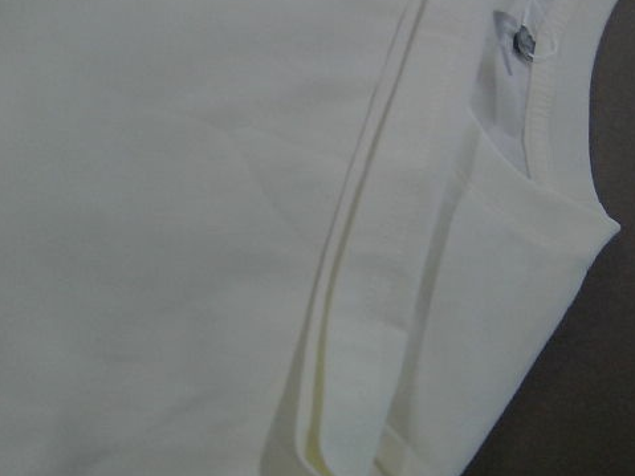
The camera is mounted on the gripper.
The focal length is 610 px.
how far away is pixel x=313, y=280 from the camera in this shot Roughly 216 mm
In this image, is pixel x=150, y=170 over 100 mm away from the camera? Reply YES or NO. YES
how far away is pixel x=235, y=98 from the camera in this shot Roughly 248 mm
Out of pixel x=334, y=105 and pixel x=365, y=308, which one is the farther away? Pixel x=334, y=105
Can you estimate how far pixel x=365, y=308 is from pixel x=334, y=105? Roughly 91 mm
